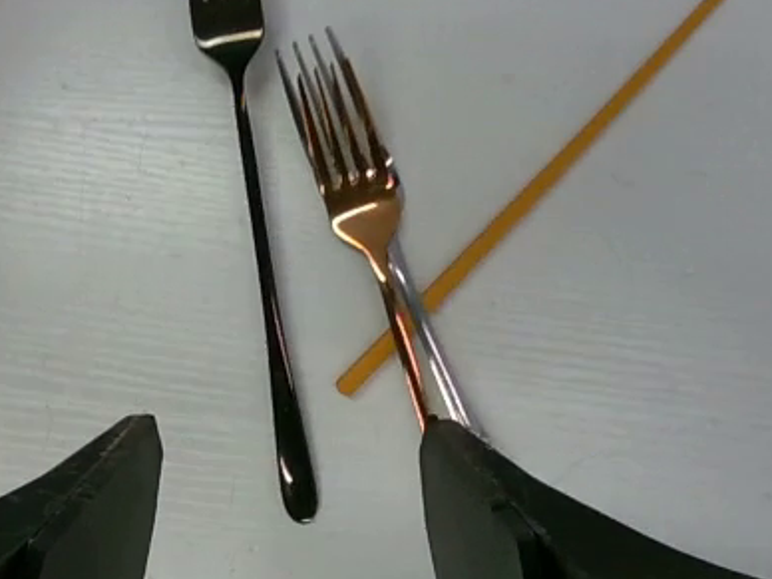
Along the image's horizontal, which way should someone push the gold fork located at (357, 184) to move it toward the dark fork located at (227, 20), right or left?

left

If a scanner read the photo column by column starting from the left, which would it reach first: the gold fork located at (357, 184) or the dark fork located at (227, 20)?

the dark fork

